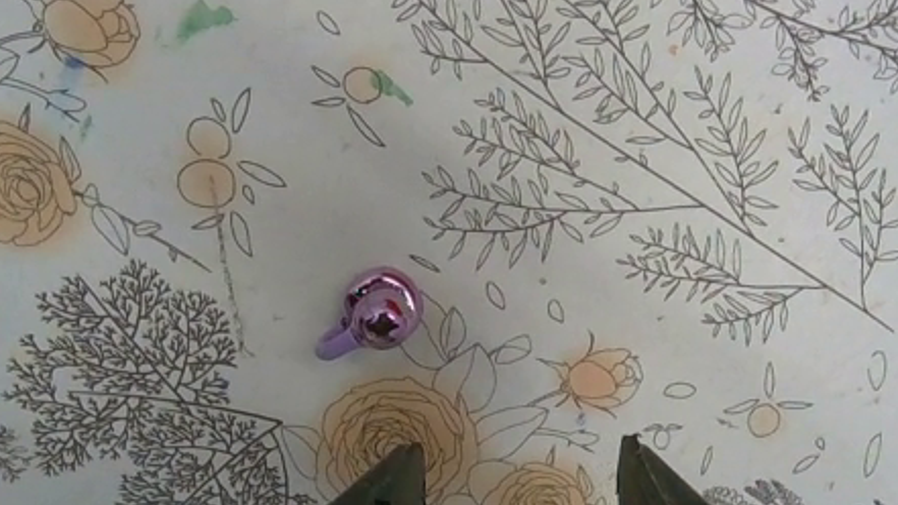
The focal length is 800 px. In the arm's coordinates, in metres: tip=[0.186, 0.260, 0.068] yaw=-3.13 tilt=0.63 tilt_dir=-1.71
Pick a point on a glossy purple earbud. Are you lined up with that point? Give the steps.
Glossy purple earbud: pixel (375, 310)
Where the gripper would land if lowered straight down: (499, 380)
Error right in the picture ≈ -0.030 m
Error up in the picture ≈ 0.020 m
Picture right, in the arm's axes = (cos(yaw), sin(yaw)) = (cos(-3.13), sin(-3.13)) = (-1.000, -0.012)
Picture up, in the arm's axes = (-sin(yaw), cos(yaw)) = (0.012, -1.000)
Move = error right × picture right + error up × picture up = -0.030 × (-1.000, -0.012) + 0.020 × (0.012, -1.000) = (0.030, -0.020) m
New position = tip + move = (0.186, 0.260) + (0.030, -0.020) = (0.216, 0.240) m
Length of the move = √(0.030² + (-0.020)²) = 0.036 m
Lined up (within 0.02 m)? 0.036 ≥ 0.02, so no
